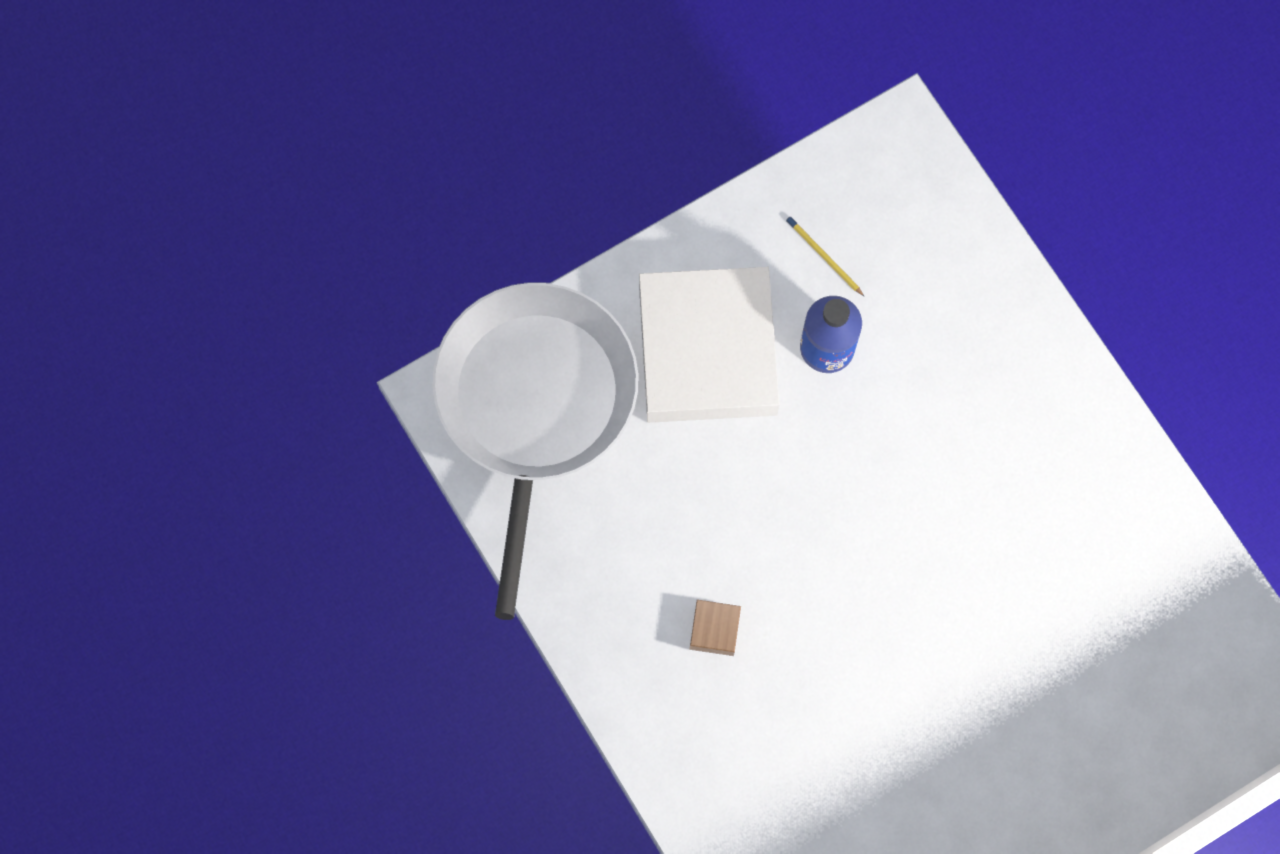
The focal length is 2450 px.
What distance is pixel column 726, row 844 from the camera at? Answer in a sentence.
The camera is separated from pixel column 726, row 844 by 2.75 m.
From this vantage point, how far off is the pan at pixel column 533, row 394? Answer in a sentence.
Relative to the camera, the pan at pixel column 533, row 394 sits at a depth of 2.88 m.
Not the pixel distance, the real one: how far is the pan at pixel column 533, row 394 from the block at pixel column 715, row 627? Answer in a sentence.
Between the pan at pixel column 533, row 394 and the block at pixel column 715, row 627, the distance is 0.35 m.
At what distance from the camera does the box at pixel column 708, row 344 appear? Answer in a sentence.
The box at pixel column 708, row 344 has a depth from the camera of 2.86 m.
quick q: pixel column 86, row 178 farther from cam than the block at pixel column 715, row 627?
Yes.
